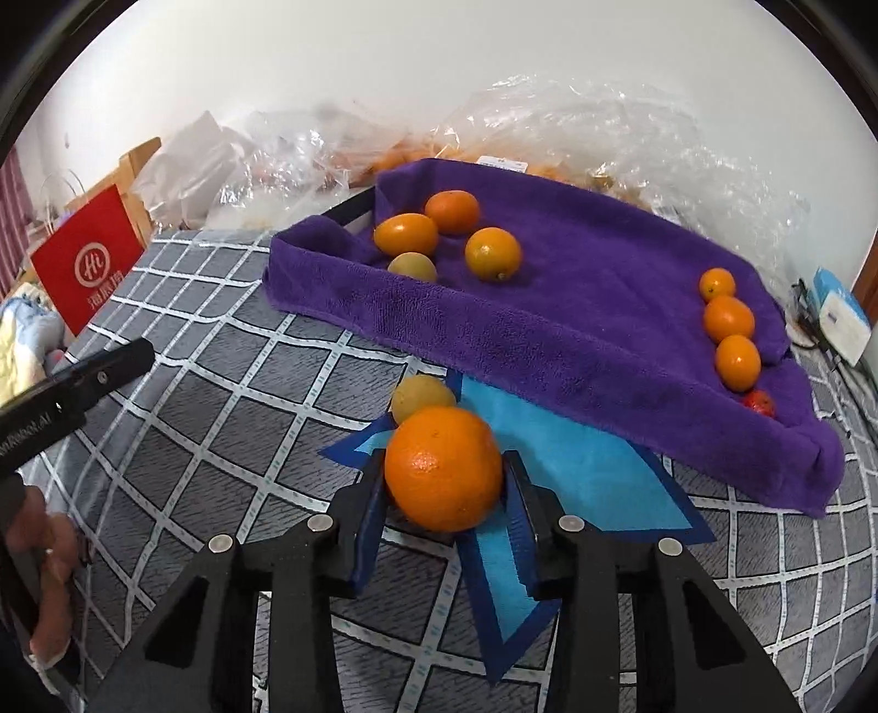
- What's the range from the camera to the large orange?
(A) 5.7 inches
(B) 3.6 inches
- (B) 3.6 inches
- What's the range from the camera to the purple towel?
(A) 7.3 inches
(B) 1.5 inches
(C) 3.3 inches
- (A) 7.3 inches
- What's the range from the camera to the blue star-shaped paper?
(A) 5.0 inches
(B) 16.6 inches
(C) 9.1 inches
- (A) 5.0 inches
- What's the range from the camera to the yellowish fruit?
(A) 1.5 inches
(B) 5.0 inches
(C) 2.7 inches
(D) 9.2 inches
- (B) 5.0 inches
